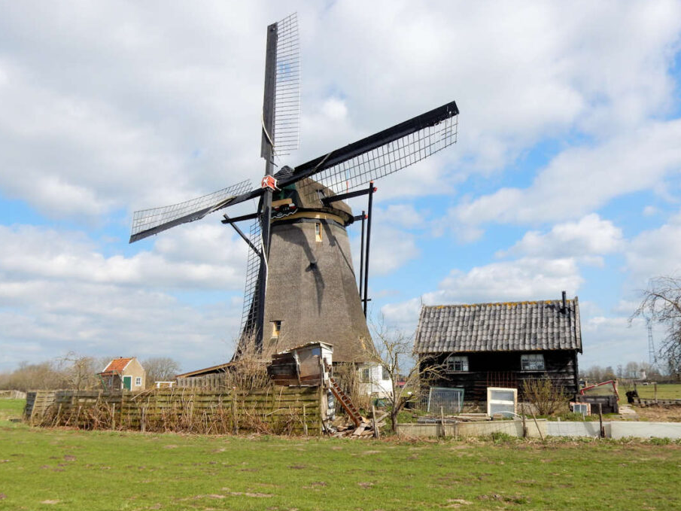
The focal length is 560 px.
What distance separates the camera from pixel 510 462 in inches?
532

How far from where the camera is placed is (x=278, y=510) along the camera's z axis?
890 cm

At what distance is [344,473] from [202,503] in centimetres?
399

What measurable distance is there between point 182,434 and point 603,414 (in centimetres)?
1769

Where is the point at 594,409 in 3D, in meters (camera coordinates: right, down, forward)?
(11.36, 6.89, 24.93)

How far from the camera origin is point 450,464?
43.8 ft

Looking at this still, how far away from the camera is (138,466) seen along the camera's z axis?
1357cm

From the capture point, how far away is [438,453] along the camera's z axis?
15.1 meters

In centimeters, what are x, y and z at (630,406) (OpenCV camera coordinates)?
(1505, 785, 2887)

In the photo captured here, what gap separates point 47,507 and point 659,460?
42.8ft

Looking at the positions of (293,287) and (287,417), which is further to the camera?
(293,287)

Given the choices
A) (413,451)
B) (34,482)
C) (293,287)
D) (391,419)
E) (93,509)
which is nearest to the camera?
(93,509)

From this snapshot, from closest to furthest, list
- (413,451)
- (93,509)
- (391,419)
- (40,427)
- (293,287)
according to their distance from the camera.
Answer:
(93,509), (413,451), (391,419), (40,427), (293,287)

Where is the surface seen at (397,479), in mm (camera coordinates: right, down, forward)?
(1214, 4756, 11749)

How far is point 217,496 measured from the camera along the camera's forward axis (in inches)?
392

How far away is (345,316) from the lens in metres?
28.5

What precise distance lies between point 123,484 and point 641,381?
80.2 m

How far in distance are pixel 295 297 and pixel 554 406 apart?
13.1 metres

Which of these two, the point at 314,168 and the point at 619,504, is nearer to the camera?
the point at 619,504

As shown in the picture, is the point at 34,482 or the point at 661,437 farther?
the point at 661,437

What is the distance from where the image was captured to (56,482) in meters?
11.2

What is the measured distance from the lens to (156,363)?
78.7m

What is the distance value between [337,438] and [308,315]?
31.6ft
